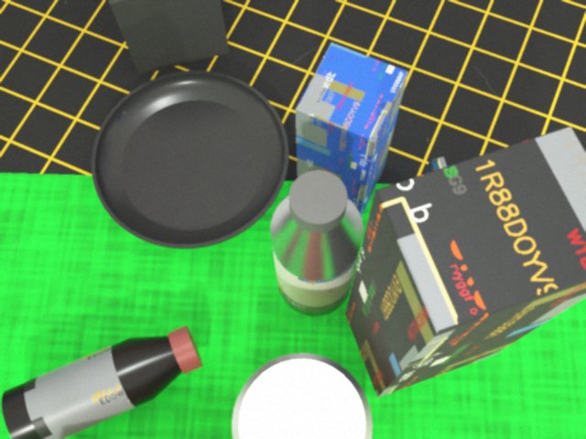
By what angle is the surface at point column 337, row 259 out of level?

approx. 66 deg

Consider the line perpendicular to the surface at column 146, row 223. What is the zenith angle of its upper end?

approx. 21 deg

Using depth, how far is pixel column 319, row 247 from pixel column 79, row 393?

approx. 18.6 centimetres

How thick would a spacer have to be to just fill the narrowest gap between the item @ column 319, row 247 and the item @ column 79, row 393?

approx. 6.9 centimetres

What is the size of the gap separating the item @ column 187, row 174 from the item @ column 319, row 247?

approx. 3.2 centimetres

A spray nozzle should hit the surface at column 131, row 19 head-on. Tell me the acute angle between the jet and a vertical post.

approx. 90 deg

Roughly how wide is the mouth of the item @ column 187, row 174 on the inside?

approx. 14.5 centimetres

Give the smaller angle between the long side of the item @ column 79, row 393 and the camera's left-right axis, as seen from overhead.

approx. 24 deg

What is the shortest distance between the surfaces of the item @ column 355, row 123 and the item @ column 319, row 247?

approx. 2.7 centimetres

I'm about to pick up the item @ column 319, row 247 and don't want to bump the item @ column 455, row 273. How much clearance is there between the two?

approx. 0.6 centimetres

